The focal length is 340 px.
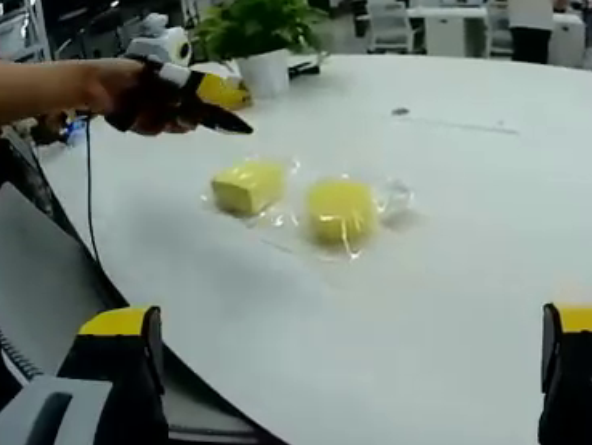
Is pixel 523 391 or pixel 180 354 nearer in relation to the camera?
pixel 523 391

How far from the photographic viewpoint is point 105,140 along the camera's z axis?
0.941m

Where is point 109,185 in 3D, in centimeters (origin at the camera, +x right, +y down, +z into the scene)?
(-39.9, -6.0, 64.3)

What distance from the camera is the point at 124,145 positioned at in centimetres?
85.0

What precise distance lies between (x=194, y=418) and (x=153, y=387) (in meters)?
0.197

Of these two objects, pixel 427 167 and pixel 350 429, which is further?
pixel 427 167

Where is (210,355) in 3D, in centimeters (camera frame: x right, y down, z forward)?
(-8.0, 12.3, 28.8)

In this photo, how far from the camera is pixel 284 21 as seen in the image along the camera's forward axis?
79.1 cm

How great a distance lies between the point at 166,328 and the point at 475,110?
654 millimetres

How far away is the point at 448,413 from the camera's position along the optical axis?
0.651ft

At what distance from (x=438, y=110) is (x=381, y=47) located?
9.815 ft

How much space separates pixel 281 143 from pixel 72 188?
1.691ft

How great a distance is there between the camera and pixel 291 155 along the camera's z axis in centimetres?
58.2

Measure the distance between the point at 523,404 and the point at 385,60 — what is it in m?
1.152

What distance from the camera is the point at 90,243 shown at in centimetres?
47.6

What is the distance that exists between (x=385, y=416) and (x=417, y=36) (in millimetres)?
3526

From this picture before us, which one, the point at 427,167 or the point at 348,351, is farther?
the point at 427,167

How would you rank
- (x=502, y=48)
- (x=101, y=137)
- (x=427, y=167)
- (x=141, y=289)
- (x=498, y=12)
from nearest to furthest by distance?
(x=141, y=289), (x=427, y=167), (x=101, y=137), (x=498, y=12), (x=502, y=48)

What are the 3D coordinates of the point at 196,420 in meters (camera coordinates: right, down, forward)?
(-0.085, 0.162, 0.234)

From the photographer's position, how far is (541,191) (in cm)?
35.0

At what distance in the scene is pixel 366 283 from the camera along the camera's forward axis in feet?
1.051

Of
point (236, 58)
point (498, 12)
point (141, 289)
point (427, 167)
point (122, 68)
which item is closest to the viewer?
point (122, 68)

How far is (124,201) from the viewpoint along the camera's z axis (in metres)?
0.569
